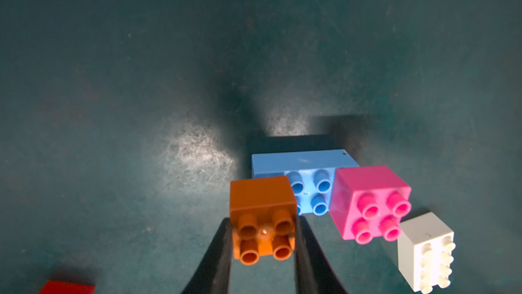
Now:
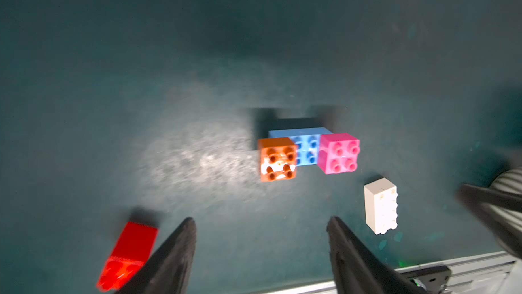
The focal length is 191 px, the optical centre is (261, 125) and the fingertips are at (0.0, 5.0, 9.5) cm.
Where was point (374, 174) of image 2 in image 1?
[417, 207]
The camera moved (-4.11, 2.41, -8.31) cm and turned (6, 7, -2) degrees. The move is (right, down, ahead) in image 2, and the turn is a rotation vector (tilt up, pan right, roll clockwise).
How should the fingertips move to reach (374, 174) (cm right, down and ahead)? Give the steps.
Same point in image 1: (417, 207)
Lens distortion: small
Corrected for the turn = (417, 207) rotated by (-6, -7, 2) degrees = (385, 228)
Shift in y = 228 - 174 = 54 px
Pixels from centre = 228 - 125 = 103 px
Depth = (focal length · move down - pixels from centre · move ahead) / shift = (191 · 2.41 - 103 · (-8.31)) / 54 = (460.31 - (-855.93)) / 54 = 1316.24 / 54 = 24.4 cm
Right of the camera ≈ 14.5 cm
Down from the camera ≈ 5.9 cm
From the fingertips = (right, down, depth) - fingertips = (14.5, 5.9, 24.4) - (0.0, 5.0, 9.5) = (14.5, 0.9, 14.9) cm
If I closed now, would that point be between the fingertips? no
